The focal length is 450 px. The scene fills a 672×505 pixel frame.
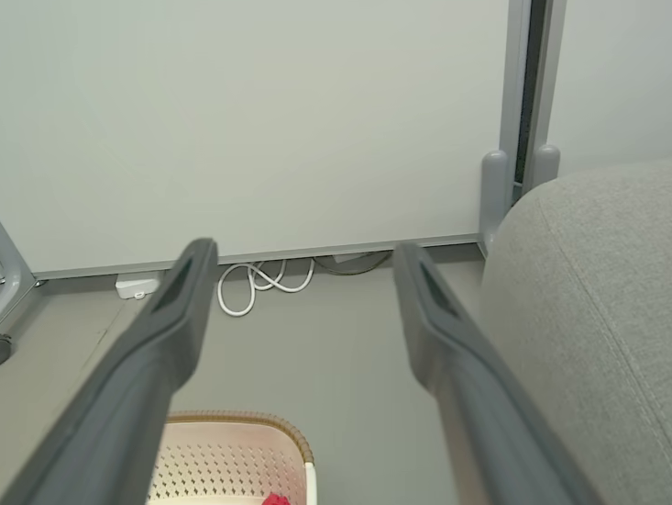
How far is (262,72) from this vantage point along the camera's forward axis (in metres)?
0.67

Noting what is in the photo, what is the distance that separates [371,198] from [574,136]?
0.34 metres

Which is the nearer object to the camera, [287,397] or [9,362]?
[287,397]

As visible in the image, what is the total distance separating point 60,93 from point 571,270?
0.76m

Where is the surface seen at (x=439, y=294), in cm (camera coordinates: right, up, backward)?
(2.1, -0.8, -9.2)

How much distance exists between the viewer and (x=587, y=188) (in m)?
0.44

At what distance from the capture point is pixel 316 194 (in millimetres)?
799

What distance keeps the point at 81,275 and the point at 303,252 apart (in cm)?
48.5

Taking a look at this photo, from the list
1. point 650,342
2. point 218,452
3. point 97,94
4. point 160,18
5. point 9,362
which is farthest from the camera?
point 9,362

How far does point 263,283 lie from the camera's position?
36.49 inches

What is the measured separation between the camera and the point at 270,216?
82.9cm

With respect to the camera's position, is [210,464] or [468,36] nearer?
[210,464]

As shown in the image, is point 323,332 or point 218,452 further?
point 323,332

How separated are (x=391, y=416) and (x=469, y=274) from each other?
0.34 m

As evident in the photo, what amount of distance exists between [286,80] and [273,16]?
0.306 ft

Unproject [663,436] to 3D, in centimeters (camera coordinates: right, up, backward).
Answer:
(17.7, -9.9, -25.0)

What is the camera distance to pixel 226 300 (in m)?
0.90

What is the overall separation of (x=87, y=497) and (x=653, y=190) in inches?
18.51

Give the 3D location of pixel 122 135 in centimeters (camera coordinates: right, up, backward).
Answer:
(-36.4, 19.8, -73.4)

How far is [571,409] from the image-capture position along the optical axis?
313 mm

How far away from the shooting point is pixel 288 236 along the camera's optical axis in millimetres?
855

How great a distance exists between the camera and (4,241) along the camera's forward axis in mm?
868

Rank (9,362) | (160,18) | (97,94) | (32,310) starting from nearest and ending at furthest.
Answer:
(160,18), (97,94), (9,362), (32,310)
